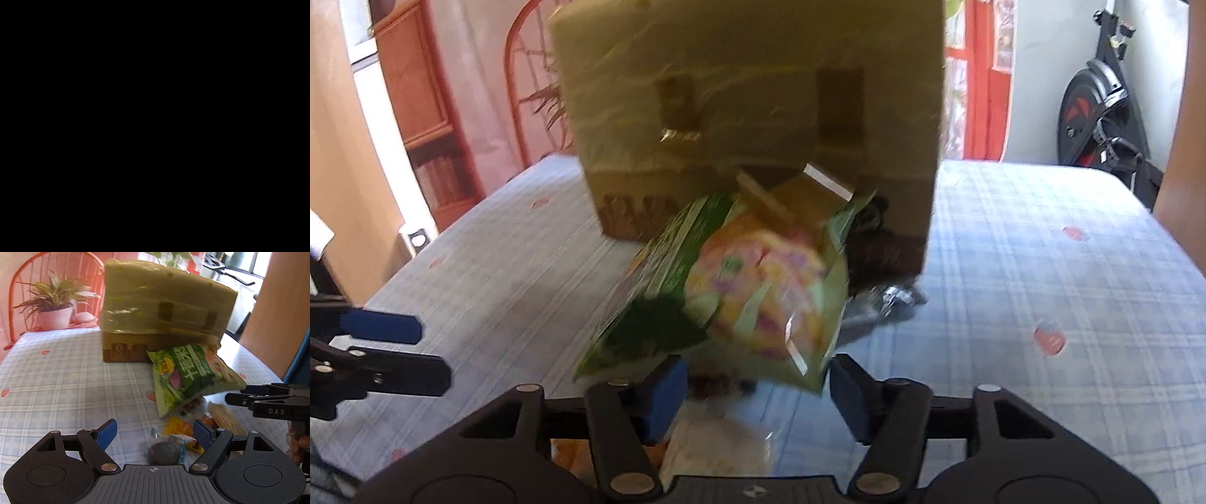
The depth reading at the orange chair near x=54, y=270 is 0.352 metres.
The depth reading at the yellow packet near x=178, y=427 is 0.234 metres.
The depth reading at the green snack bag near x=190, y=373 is 0.246 metres.
